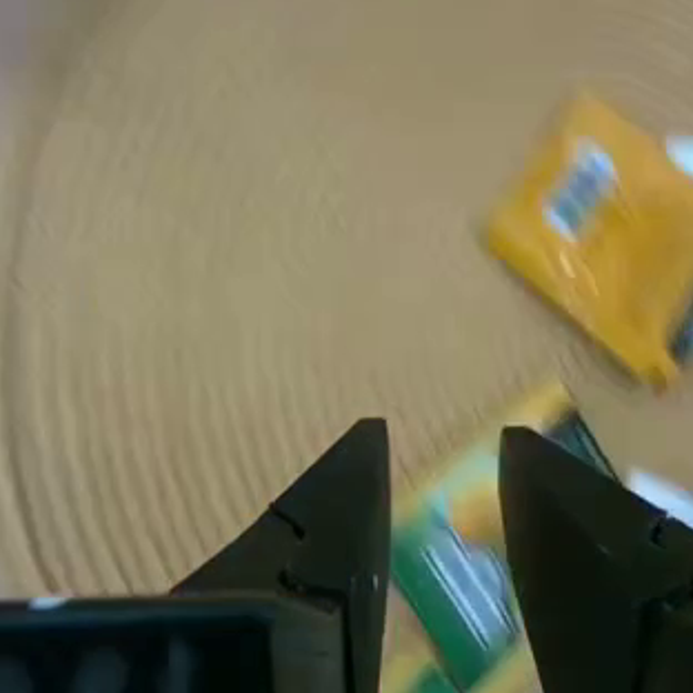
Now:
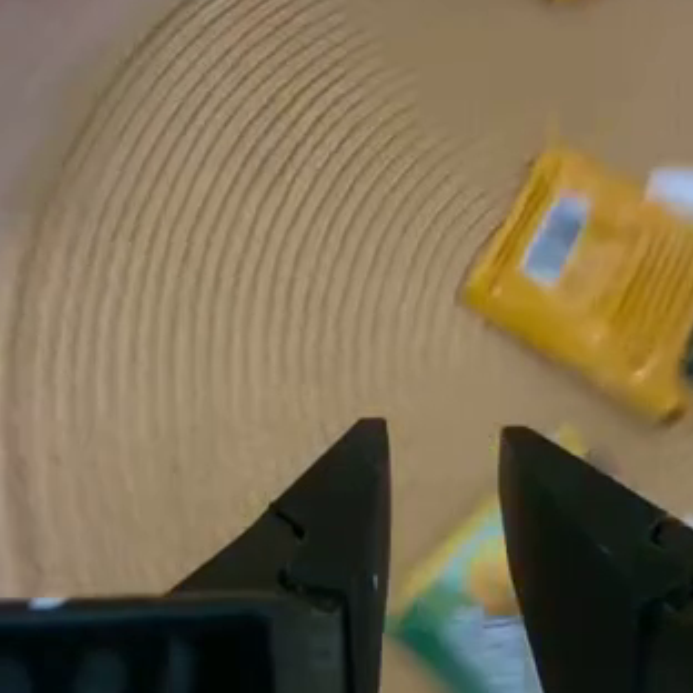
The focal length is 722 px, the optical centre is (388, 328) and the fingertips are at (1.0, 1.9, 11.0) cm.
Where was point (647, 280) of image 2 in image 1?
[653, 249]
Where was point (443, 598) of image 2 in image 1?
[420, 520]
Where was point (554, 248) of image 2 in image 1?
[572, 200]
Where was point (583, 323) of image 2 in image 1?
[589, 279]
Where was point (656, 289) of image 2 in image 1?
[659, 259]
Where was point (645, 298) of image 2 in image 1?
[649, 266]
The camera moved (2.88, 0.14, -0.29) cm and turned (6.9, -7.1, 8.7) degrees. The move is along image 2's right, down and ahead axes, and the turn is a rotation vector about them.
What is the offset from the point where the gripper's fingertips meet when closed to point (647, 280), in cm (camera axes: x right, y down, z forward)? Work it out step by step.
In image 1: (653, 249)
Lens distortion: small
With the camera's turn undone = (653, 249) rotated by (-6.9, 7.1, -8.7) degrees = (747, 286)
Shift in x = 747 - 647 = 100 px
Pixels from centre = 747 - 388 = 359 px
Depth = (focal length * move right - pixels from centre * move ahead) / shift = (722 * 2.88 - 359 * (-0.29)) / 100 = (2079.36 - (-104.11)) / 100 = 2183.47 / 100 = 21.8 cm
Right of the camera = (x - centre x) * depth / focal length = (647 - 388) * 21.8 / 722 = 7.8 cm
Down from the camera = (y - centre y) * depth / focal length = (280 - 328) * 21.8 / 722 = -1.4 cm
Offset = (right, down, depth) - fingertips = (7.8, -1.4, 21.8) - (1.0, 1.9, 11.0) = (6.8, -3.3, 10.8) cm
Is that point where the fingertips would close? no
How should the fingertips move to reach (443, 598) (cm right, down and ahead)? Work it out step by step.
In image 1: (420, 520)
Lens distortion: small
With the camera's turn undone = (420, 520) rotated by (-6.9, 7.1, -8.7) degrees = (551, 606)
Shift in x = 551 - 443 = 108 px
Pixels from centre = 551 - 388 = 163 px
Depth = (focal length * move right - pixels from centre * move ahead) / shift = (722 * 2.88 - 163 * (-0.29)) / 108 = (2079.36 - (-47.27)) / 108 = 2126.63 / 108 = 19.7 cm
Right of the camera = (x - centre x) * depth / focal length = (443 - 388) * 19.7 / 722 = 1.5 cm
Down from the camera = (y - centre y) * depth / focal length = (598 - 328) * 19.7 / 722 = 7.4 cm
Offset = (right, down, depth) - fingertips = (1.5, 7.4, 19.7) - (1.0, 1.9, 11.0) = (0.5, 5.5, 8.7) cm
Is that point where the fingertips would close? no
